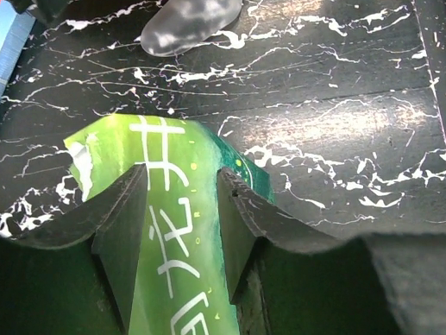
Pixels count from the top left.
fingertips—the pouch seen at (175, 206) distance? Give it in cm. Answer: Roughly 3.0 cm.
